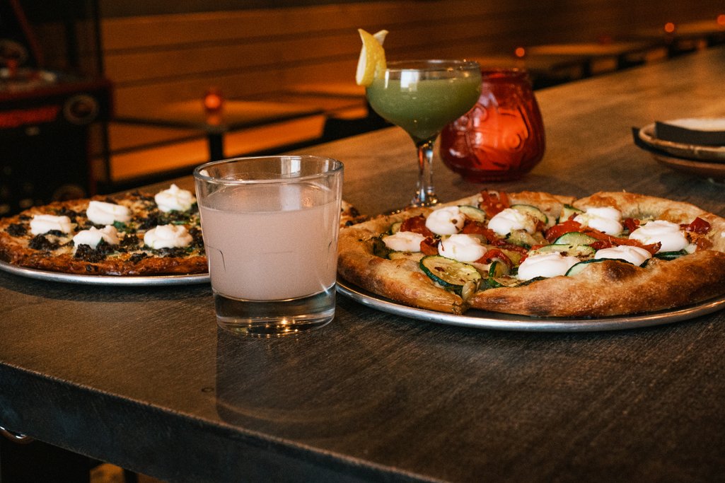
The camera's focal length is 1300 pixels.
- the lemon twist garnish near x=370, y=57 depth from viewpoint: 1078 mm
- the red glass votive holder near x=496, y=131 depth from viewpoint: 1201 mm
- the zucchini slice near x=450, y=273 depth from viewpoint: 860 mm
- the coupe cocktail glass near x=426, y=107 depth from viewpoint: 1083 mm
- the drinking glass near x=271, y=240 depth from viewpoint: 811 mm
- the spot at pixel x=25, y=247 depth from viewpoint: 935 mm
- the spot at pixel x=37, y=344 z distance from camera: 823 mm
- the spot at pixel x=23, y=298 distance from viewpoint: 893 mm
